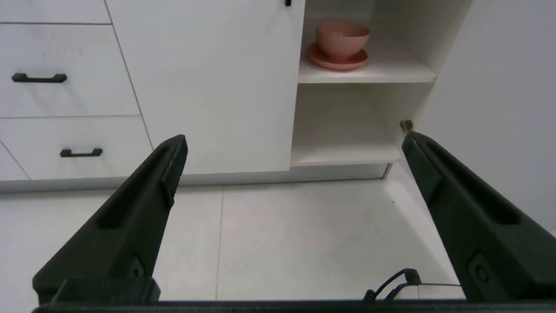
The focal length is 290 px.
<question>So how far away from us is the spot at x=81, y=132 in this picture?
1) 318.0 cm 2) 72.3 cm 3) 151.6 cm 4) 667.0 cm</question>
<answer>2) 72.3 cm</answer>
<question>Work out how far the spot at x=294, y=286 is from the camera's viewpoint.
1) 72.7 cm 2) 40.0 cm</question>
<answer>1) 72.7 cm</answer>
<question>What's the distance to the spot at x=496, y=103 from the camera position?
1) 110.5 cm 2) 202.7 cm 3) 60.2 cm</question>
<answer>3) 60.2 cm</answer>
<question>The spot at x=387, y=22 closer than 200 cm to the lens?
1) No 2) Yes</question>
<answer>2) Yes</answer>
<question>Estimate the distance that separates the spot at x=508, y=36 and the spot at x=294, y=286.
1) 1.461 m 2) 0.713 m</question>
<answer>2) 0.713 m</answer>
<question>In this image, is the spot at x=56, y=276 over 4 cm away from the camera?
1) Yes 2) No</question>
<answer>1) Yes</answer>
